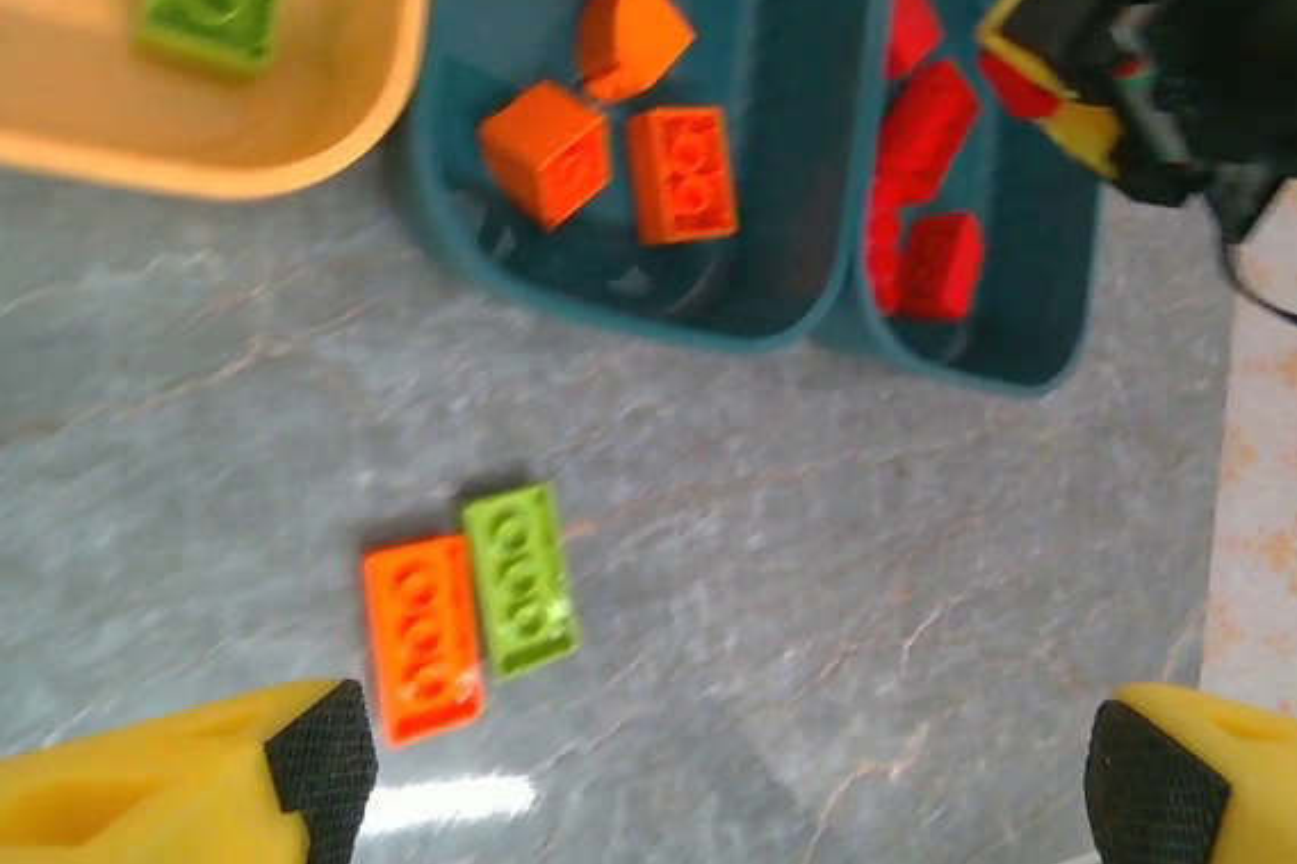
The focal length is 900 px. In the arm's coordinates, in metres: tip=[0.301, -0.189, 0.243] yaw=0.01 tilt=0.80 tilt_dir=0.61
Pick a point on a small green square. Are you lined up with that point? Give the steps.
Small green square: at (210, 12)
Where the gripper would land if it went straight down: (251, 493)
Error right in the image ~ -0.011 m
Error up in the image ~ 0.136 m
Image right, in the arm's axes = (cos(yaw), sin(yaw)) = (cos(0.01), sin(0.01)) = (1.000, 0.010)
Image up, in the arm's axes = (-sin(yaw), cos(yaw)) = (-0.010, 1.000)
Move = error right * image right + error up * image up = -0.011 * (1.000, 0.010) + 0.136 * (-0.010, 1.000) = (-0.012, 0.136) m
New position = tip + move = (0.301, -0.189) + (-0.012, 0.136) = (0.289, -0.053) m
Distance to move = sqrt((-0.012)**2 + 0.136**2) = 0.137 m
Lined up (within 0.02 m)? 0.137 >= 0.02, so no
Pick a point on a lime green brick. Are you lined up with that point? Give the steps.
Lime green brick: at (518, 566)
Where the gripper would land if it went straight down: (251, 493)
Error right in the image ~ 0.083 m
Error up in the image ~ -0.033 m
Image right, in the arm's axes = (cos(yaw), sin(yaw)) = (cos(0.01), sin(0.01)) = (1.000, 0.010)
Image up, in the arm's axes = (-sin(yaw), cos(yaw)) = (-0.010, 1.000)
Move = error right * image right + error up * image up = 0.083 * (1.000, 0.010) + (-0.033) * (-0.010, 1.000) = (0.083, -0.032) m
New position = tip + move = (0.301, -0.189) + (0.083, -0.032) = (0.384, -0.221) m
Distance to move = sqrt(0.083**2 + (-0.032)**2) = 0.089 m
Lined up (within 0.02 m)? 0.089 >= 0.02, so no
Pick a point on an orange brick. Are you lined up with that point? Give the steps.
Orange brick: at (675, 144)
Where the gripper would land if it went straight down: (251, 493)
Error right in the image ~ 0.144 m
Error up in the image ~ 0.120 m
Image right, in the arm's axes = (cos(yaw), sin(yaw)) = (cos(0.01), sin(0.01)) = (1.000, 0.010)
Image up, in the arm's axes = (-sin(yaw), cos(yaw)) = (-0.010, 1.000)
Move = error right * image right + error up * image up = 0.144 * (1.000, 0.010) + 0.120 * (-0.010, 1.000) = (0.143, 0.121) m
New position = tip + move = (0.301, -0.189) + (0.143, 0.121) = (0.444, -0.068) m
Distance to move = sqrt(0.143**2 + 0.121**2) = 0.187 m
Lined up (within 0.02 m)? 0.187 >= 0.02, so no
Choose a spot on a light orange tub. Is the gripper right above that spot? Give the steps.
Light orange tub: at (94, 110)
Where the gripper would land if it went straight down: (251, 493)
Error right in the image ~ -0.037 m
Error up in the image ~ 0.110 m
Image right, in the arm's axes = (cos(yaw), sin(yaw)) = (cos(0.01), sin(0.01)) = (1.000, 0.010)
Image up, in the arm's axes = (-sin(yaw), cos(yaw)) = (-0.010, 1.000)
Move = error right * image right + error up * image up = -0.037 * (1.000, 0.010) + 0.110 * (-0.010, 1.000) = (-0.038, 0.110) m
New position = tip + move = (0.301, -0.189) + (-0.038, 0.110) = (0.263, -0.079) m
Distance to move = sqrt((-0.038)**2 + 0.110**2) = 0.116 m
Lined up (within 0.02 m)? 0.116 >= 0.02, so no
